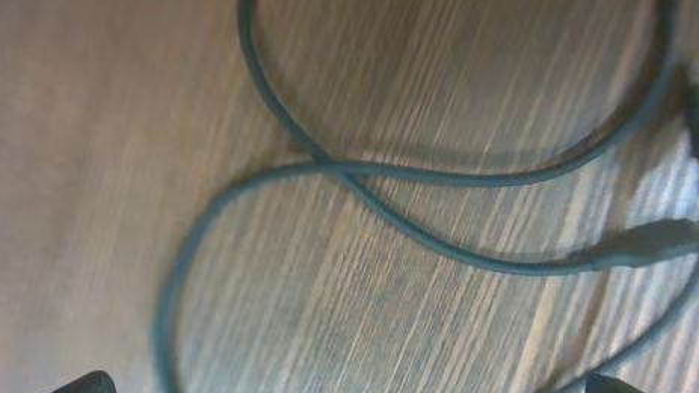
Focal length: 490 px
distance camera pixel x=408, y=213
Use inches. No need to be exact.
About 7in
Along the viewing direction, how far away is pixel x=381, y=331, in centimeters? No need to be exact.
About 17cm
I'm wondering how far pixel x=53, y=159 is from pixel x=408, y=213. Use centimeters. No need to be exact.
About 13cm
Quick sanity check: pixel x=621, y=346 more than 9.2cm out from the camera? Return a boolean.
True
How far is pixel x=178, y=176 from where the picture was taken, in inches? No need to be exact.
About 7in
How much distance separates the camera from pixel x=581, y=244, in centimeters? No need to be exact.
About 16cm
